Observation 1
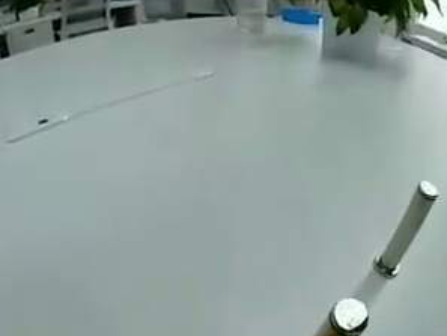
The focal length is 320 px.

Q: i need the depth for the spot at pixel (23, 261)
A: 151 millimetres
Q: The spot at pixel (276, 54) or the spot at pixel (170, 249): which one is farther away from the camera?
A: the spot at pixel (276, 54)
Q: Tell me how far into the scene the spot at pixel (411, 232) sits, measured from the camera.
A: 145 millimetres
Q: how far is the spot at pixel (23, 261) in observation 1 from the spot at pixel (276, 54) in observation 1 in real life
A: 579 millimetres
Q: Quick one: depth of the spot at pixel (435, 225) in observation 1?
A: 204 millimetres
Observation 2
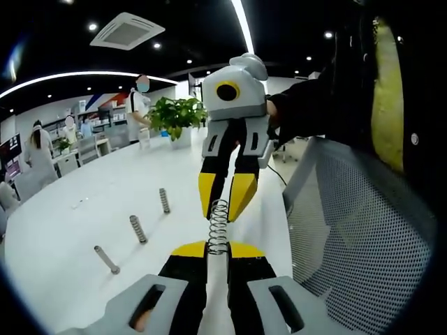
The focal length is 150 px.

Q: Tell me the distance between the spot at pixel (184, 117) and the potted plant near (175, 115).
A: 58 millimetres
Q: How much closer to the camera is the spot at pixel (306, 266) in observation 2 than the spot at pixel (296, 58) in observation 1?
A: 433 millimetres
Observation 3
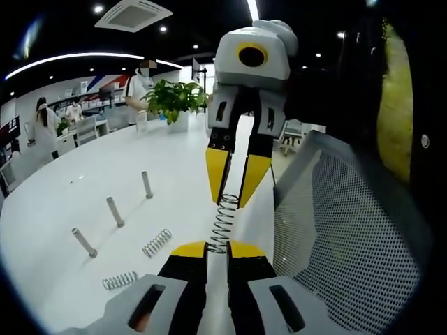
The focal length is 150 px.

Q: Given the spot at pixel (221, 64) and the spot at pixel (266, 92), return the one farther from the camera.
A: the spot at pixel (266, 92)
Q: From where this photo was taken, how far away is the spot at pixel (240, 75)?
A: 125 millimetres
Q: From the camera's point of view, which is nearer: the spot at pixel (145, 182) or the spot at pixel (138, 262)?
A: the spot at pixel (138, 262)
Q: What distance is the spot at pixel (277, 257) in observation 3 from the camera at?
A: 193 millimetres
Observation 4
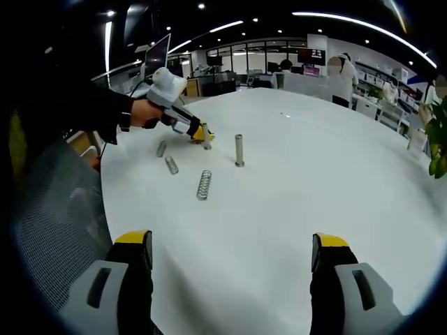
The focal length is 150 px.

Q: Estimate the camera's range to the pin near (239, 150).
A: 245 millimetres
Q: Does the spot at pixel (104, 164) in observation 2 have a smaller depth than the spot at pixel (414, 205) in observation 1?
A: no
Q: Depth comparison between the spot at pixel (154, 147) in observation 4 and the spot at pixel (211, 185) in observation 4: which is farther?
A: the spot at pixel (154, 147) in observation 4
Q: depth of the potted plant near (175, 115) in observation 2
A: 752 millimetres
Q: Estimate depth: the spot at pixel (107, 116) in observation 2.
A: 2827 millimetres
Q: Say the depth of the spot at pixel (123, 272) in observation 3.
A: 134 millimetres
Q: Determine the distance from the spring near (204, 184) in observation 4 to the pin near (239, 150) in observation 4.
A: 81 millimetres
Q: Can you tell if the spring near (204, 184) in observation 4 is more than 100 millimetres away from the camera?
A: yes
